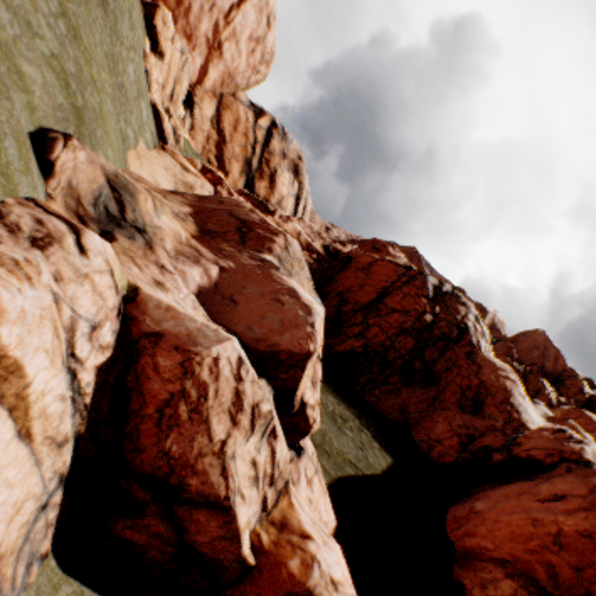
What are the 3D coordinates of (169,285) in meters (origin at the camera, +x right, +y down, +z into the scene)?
(-3.44, -0.33, 14.03)

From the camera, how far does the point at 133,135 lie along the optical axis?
80.6ft

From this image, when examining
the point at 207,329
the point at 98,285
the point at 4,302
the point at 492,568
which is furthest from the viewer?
the point at 492,568

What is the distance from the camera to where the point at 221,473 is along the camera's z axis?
1184cm

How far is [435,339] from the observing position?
38.1 meters

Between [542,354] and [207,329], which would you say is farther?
[542,354]

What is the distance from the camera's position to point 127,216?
15.2 meters

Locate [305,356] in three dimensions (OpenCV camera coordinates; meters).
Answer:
(0.17, 1.62, 14.95)

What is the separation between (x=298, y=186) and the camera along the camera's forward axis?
6762cm

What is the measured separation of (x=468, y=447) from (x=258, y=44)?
46.9 metres

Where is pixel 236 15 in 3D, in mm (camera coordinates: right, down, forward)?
(-6269, -27948, 53801)

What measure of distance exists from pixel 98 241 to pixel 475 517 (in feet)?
67.2

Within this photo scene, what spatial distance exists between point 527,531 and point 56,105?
74.8 feet

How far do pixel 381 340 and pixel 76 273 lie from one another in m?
27.7

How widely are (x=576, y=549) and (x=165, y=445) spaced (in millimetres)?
17239

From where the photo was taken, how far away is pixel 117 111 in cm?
2161

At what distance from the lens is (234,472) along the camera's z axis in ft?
40.3

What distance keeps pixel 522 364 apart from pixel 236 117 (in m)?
46.5

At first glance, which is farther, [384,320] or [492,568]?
[384,320]

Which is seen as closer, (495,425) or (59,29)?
(59,29)

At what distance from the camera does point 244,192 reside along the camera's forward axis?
1779 inches

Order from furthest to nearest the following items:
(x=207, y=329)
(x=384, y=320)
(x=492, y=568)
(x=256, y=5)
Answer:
1. (x=256, y=5)
2. (x=384, y=320)
3. (x=492, y=568)
4. (x=207, y=329)

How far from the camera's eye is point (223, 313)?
1510 centimetres
